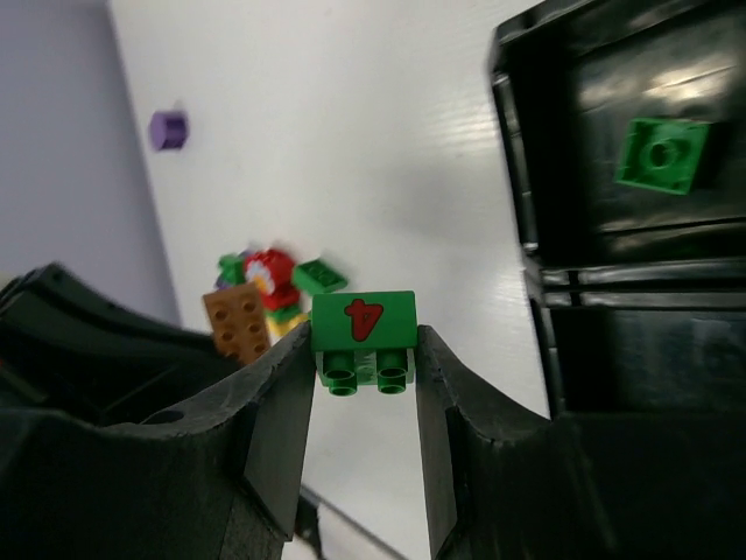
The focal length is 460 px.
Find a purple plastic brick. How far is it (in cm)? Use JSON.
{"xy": [169, 131], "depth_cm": 58.7}
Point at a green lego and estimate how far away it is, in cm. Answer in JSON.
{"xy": [664, 148], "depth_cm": 21.5}
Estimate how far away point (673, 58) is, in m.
0.218
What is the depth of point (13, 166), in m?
0.658
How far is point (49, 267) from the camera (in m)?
0.255
